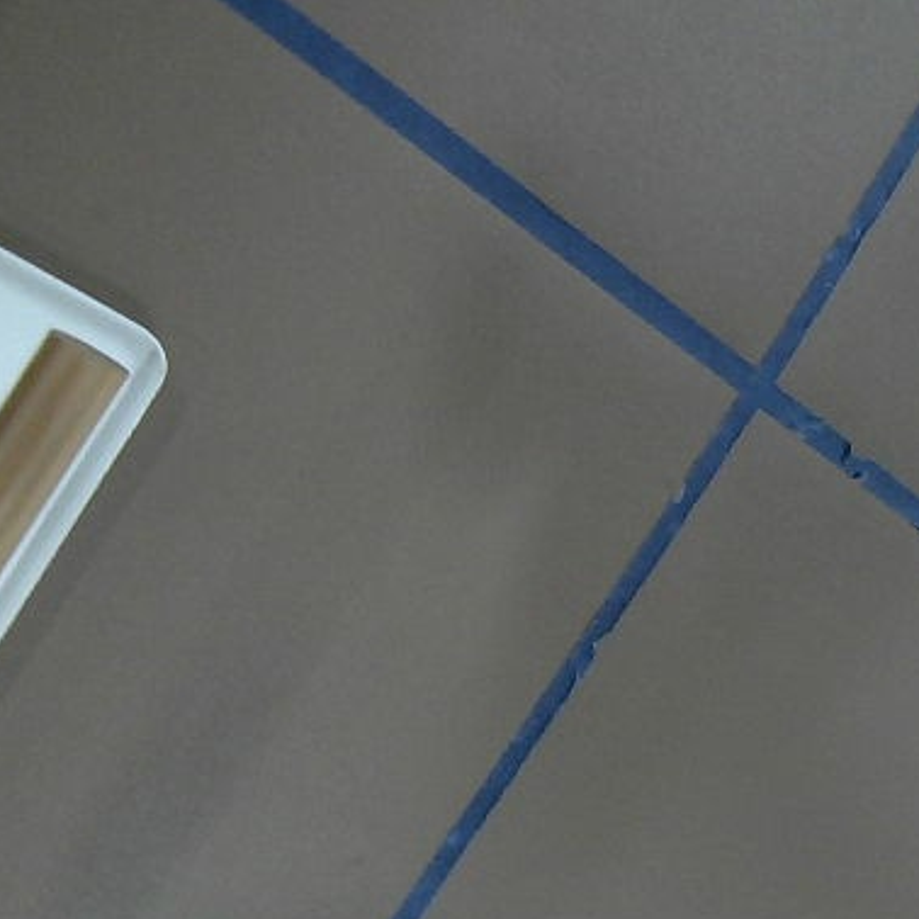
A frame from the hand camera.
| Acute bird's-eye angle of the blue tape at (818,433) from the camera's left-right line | 34 degrees |
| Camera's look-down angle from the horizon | 66 degrees |
